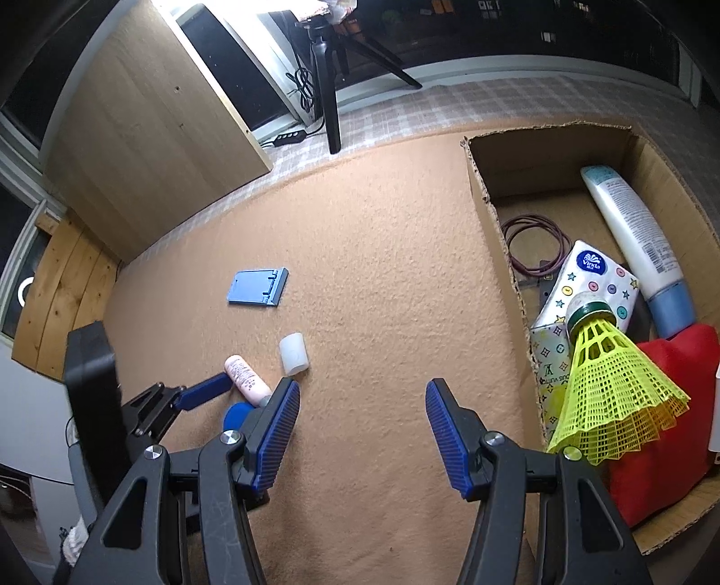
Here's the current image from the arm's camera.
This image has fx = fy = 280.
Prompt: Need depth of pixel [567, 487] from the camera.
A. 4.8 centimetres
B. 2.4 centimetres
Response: A

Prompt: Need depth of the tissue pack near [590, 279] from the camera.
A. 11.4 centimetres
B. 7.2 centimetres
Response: A

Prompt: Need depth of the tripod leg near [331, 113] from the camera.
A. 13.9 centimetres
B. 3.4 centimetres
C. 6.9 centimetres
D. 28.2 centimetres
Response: D

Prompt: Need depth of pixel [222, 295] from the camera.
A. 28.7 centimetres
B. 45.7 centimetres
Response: A

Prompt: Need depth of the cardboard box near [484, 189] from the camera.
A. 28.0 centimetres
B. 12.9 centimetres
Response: B

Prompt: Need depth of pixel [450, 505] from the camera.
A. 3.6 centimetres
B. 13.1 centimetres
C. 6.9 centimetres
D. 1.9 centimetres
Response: B

